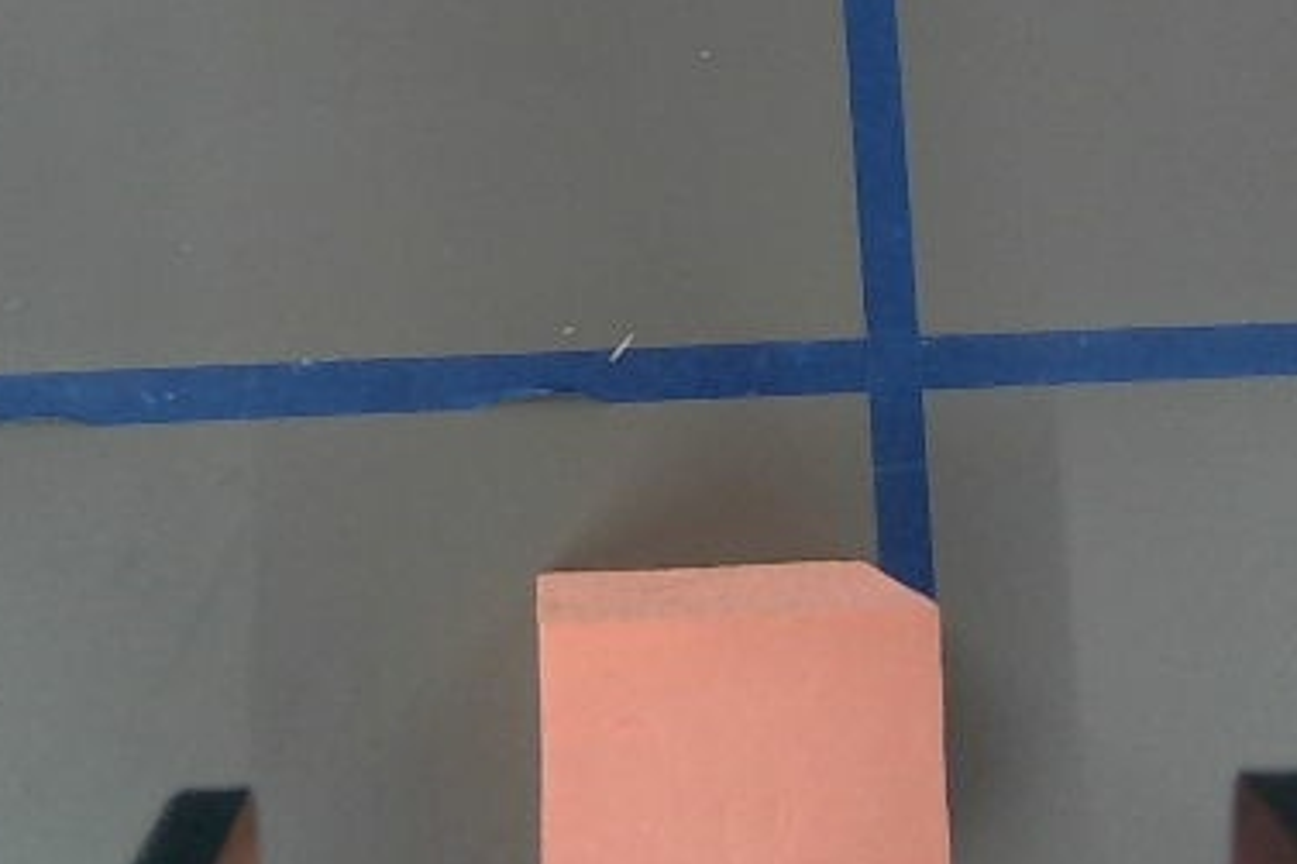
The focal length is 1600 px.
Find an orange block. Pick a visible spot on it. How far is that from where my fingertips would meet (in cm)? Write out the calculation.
Where the fingertips would meet: pixel (734, 819), depth ≈ 16.0 cm
Orange block: pixel (741, 717), depth ≈ 22.4 cm
Ahead = object depth - fingertip depth = 22.4 - 16.0 = 6.4 cm
Right of the fingertips ≈ 0.6 cm
Down from the fingertips ≈ 0.9 cm
Total distance = √(ahead² + right² + down²) = √(6.4² + 0.6² + 0.9²) = 6.5 cm
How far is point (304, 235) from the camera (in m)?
0.286
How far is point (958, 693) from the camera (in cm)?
28.4
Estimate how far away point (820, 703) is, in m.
0.224
